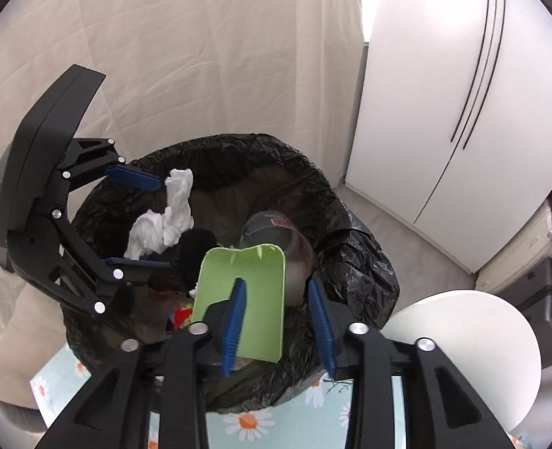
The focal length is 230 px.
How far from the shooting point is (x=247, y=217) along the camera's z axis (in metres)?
0.296

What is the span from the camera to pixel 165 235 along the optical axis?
214 millimetres

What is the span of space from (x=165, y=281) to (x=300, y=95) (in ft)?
2.208

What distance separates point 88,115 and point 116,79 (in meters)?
0.082

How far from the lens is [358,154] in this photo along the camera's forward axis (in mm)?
1179

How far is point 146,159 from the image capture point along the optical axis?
21.4 centimetres

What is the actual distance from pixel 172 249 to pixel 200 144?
11.3 centimetres

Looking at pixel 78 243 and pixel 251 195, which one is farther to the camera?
pixel 251 195

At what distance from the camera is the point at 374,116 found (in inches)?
37.57

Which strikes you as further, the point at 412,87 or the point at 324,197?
the point at 412,87

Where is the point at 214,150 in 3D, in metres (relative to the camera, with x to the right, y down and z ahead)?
(-0.064, -0.078, 0.231)

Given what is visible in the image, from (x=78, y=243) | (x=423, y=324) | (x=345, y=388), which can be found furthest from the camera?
(x=423, y=324)

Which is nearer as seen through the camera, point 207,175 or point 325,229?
point 325,229

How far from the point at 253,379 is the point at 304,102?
2.547 feet

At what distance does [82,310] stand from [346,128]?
118.0 centimetres

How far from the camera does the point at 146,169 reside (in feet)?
0.713

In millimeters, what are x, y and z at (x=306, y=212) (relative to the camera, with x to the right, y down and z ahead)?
(26, -10, 197)

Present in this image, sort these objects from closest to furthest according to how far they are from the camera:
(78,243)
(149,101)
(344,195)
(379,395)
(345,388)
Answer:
(379,395) → (78,243) → (345,388) → (149,101) → (344,195)

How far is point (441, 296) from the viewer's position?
24.9cm

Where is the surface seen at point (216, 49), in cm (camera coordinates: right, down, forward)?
(-12.8, -37.8, 38.6)

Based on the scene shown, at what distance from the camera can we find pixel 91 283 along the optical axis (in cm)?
11.4

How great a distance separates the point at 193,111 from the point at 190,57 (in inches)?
5.04

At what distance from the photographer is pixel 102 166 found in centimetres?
15.7
